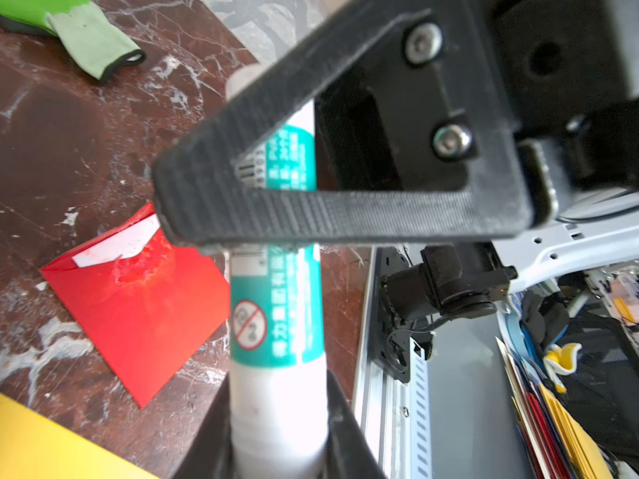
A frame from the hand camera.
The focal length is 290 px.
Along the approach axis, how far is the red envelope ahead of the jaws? 11 cm
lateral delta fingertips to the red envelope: 10 cm left
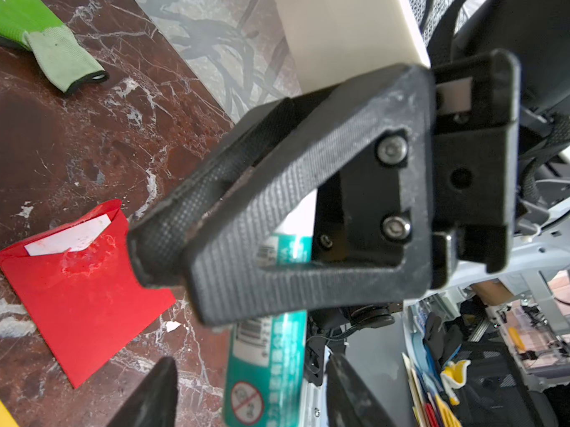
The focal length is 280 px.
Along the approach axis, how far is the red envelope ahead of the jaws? 12 cm
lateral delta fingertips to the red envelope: 14 cm left
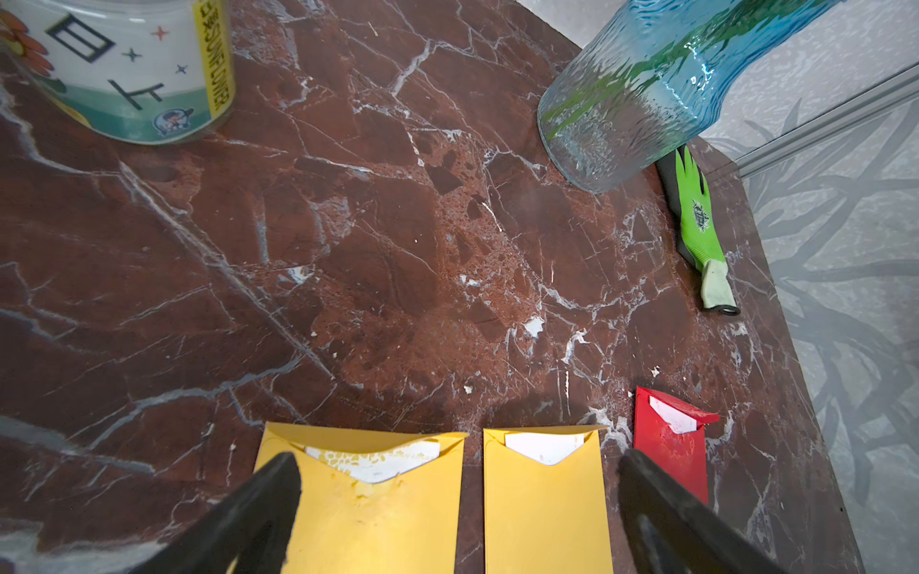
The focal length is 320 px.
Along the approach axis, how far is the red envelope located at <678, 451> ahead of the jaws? 14 cm
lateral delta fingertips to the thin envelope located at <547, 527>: 6 cm right
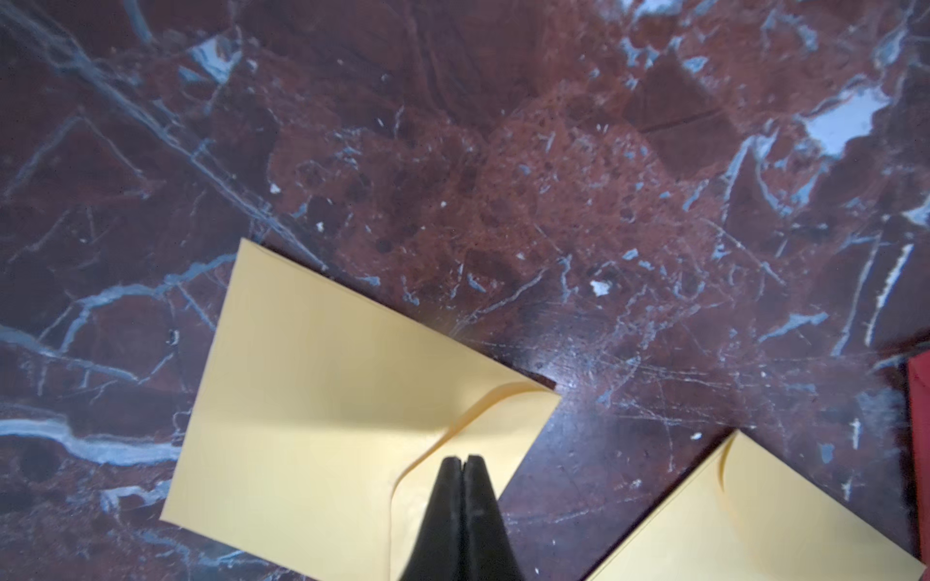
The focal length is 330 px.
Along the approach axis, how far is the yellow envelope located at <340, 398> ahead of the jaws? 2 cm
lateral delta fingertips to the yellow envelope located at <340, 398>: 4 cm left
